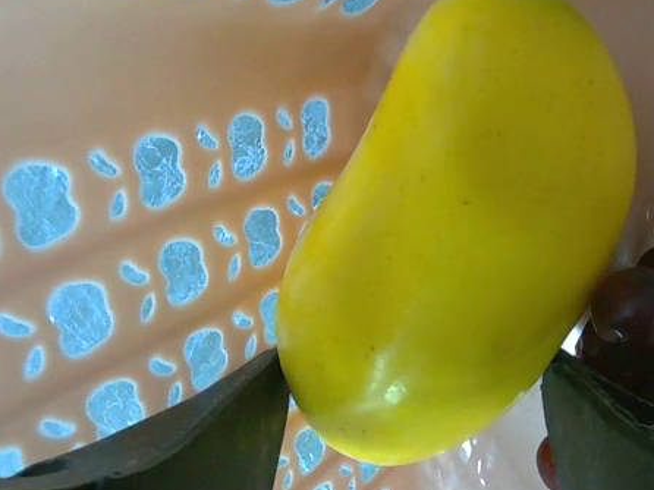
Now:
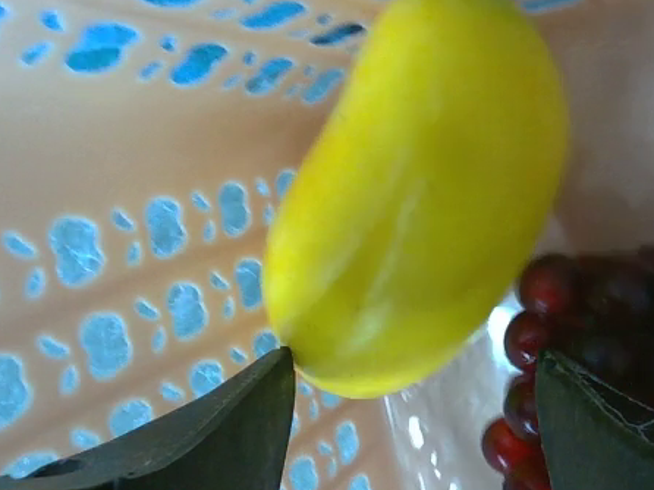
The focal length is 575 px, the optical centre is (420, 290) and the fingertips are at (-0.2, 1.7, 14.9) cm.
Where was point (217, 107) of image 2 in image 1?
[230, 19]
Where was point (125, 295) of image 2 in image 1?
[106, 257]
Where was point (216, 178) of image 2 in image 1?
[226, 108]
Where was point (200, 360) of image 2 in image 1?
[198, 329]
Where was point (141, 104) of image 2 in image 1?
[125, 14]
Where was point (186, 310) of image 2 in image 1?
[184, 271]
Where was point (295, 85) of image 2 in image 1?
out of view
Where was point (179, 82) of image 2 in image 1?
out of view
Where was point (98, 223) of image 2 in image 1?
[72, 169]
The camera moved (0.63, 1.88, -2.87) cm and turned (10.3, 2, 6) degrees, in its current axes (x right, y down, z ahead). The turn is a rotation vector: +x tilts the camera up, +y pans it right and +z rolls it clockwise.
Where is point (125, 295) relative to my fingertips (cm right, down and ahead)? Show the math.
In image 1: (106, 257)
Lens distortion: small
Without the rotation = (106, 257) rotated by (-10.3, -2, -6) degrees = (79, 396)
Shift in y = 396 - 295 = 101 px
Pixels from centre = 396 - 290 = 106 px
Depth = (focal length * move down - pixels from centre * move ahead) / shift = (575 * 1.88 - 106 * (-2.87)) / 101 = (1081 - (-304.22)) / 101 = 1385.22 / 101 = 13.7 cm
Right of the camera = (x - centre x) * depth / focal length = (125 - 420) * 13.7 / 575 = -7.0 cm
Down from the camera = (y - centre y) * depth / focal length = (295 - 290) * 13.7 / 575 = 0.1 cm
Offset = (right, down, depth) - fingertips = (-7.0, 0.1, 13.7) - (-0.2, 1.7, 14.9) = (-6.8, -1.6, -1.2) cm
Between the fingers? no
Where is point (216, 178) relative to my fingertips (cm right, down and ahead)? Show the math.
In image 1: (226, 108)
Lens distortion: small
Without the rotation = (226, 108) rotated by (-10.3, -2, -6) degrees = (199, 236)
Shift in y = 236 - 178 = 58 px
Pixels from centre = 236 - 290 = -54 px
Depth = (focal length * move down - pixels from centre * move ahead) / shift = (575 * 1.88 - (-54) * (-2.87)) / 58 = (1081 - 154.98) / 58 = 926.02 / 58 = 16.0 cm
Right of the camera = (x - centre x) * depth / focal length = (216 - 420) * 16.0 / 575 = -5.7 cm
Down from the camera = (y - centre y) * depth / focal length = (178 - 290) * 16.0 / 575 = -3.1 cm
Offset = (right, down, depth) - fingertips = (-5.7, -3.1, 16.0) - (-0.2, 1.7, 14.9) = (-5.5, -4.8, 1.1) cm
Between the fingers? no
